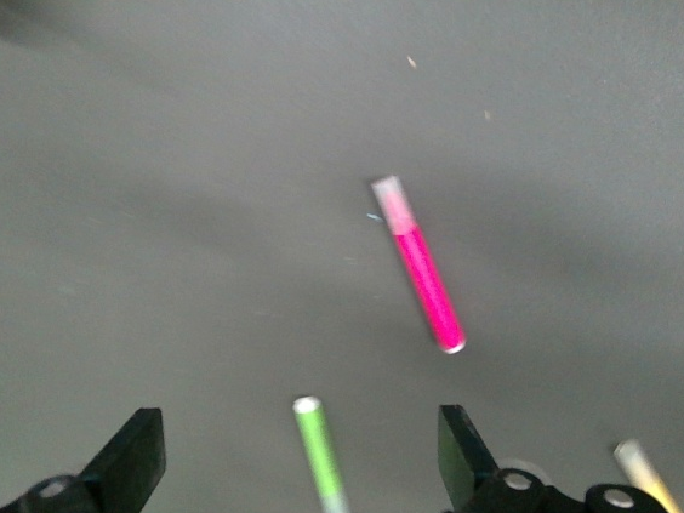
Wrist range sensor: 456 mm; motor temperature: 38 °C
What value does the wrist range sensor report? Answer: 456 mm
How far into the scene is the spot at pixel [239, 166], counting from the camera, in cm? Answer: 31.1 centimeters
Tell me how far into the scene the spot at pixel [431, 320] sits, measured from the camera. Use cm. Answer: 33.9 centimeters
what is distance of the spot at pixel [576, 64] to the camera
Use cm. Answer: 26.5 centimeters
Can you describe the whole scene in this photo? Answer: Several brightly colored, pen-like tubes lie on a plain grey surface, one pink, one green and one yellow-orange. Two black gripper fingers reach in from the bottom corners, and a few tiny specks are scattered on the surface.
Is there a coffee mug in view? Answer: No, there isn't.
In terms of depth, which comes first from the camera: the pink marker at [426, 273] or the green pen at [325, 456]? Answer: the pink marker
